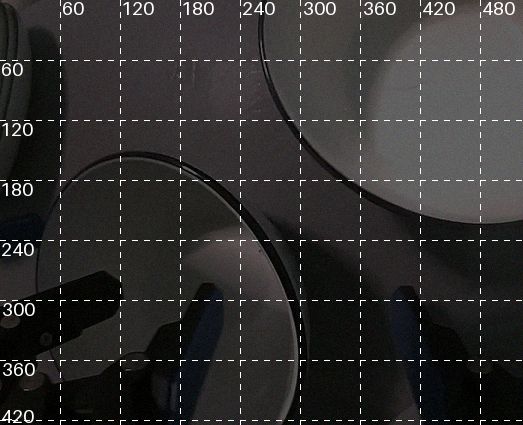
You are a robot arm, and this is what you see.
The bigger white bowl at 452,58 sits 11.7 centimeters from the camera.
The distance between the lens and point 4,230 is 14.5 centimeters.
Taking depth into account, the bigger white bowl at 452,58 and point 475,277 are 8.6 centimeters apart.
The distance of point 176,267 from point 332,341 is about 7.6 centimeters.
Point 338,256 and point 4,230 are 15.7 centimeters apart.
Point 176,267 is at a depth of 16.2 centimeters.
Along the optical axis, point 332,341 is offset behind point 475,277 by 2.1 centimeters.
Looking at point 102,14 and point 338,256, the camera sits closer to point 338,256.
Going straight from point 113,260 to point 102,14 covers 15.2 centimeters.
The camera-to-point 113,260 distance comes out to 14.7 centimeters.
